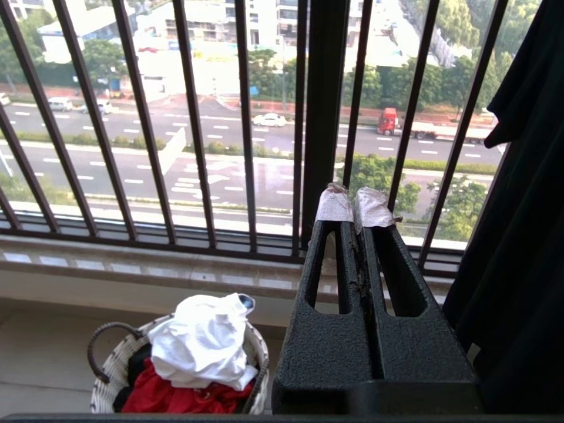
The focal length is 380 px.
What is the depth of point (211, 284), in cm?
127.8
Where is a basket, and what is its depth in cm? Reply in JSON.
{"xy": [110, 382], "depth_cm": 83.8}
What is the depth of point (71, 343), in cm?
128.1
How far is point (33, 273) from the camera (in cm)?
135.2
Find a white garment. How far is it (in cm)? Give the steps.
Position in the image: (198, 357)
Opposite edges: (152, 345), (242, 342)
Size in the image = sqrt((242 - 152)**2 + (345 - 342)**2) = 90 px
Real size ~ 18.8 cm
Depth = focal length * real size / size in the image = 380 * 18.8 / 90 = 79.4 cm
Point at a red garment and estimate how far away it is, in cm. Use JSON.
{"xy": [154, 397], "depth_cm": 79.1}
